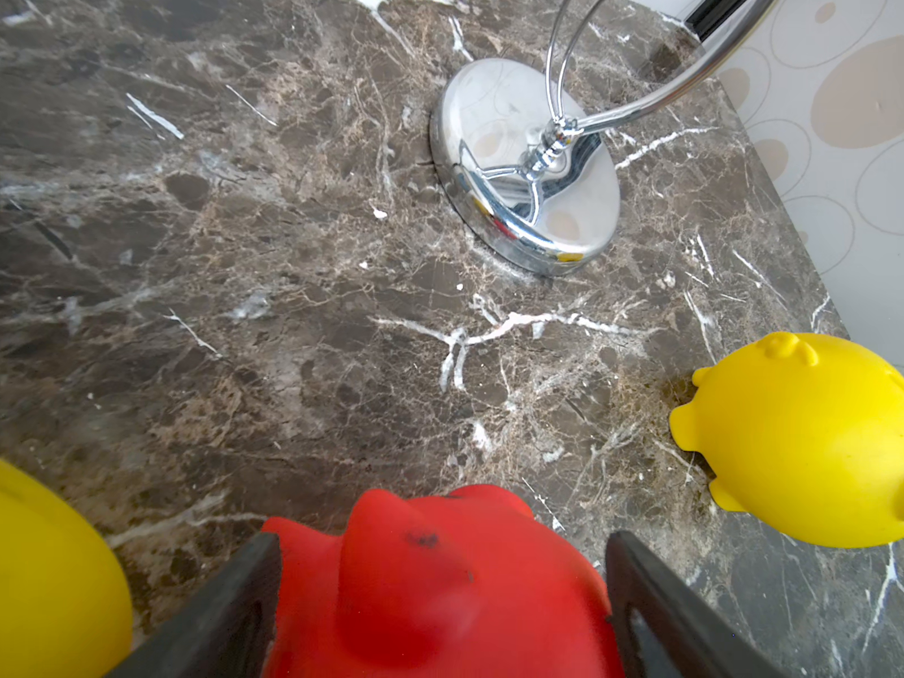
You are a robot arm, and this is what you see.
Would you need to slide right to line up with the yellow piggy bank located at 826,448? (Y/N)

Y

Give me the side offset to the chrome hook stand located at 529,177, measured from the fingertips.

6 cm right, approximately.

Along the gripper's axis, how far is the chrome hook stand ahead of the jaws?

About 19 cm, forward only.

Give the vertical distance between the gripper's pointing direction and the chrome hook stand in the hand-mounted camera view.

I'd say 7 cm up.

